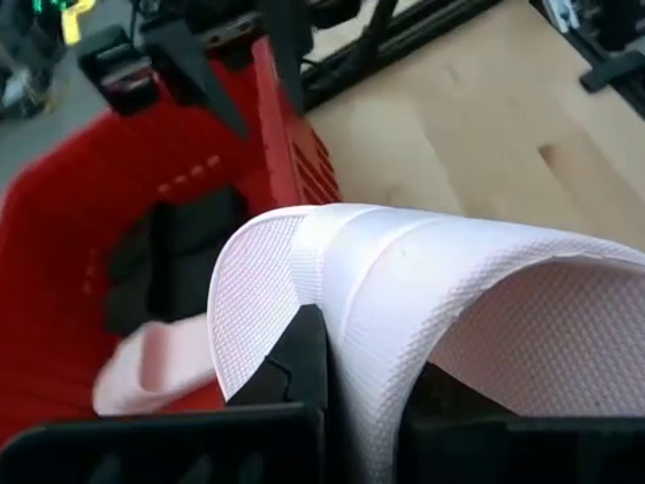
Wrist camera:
Which is more close to camera, the bin near (38, 214) or point (199, 47)? If something is missing from the image, reply 'n/a'.
Point (199, 47).
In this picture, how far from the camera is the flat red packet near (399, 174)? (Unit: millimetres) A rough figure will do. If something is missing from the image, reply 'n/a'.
n/a
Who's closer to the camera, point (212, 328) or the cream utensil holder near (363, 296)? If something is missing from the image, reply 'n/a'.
n/a
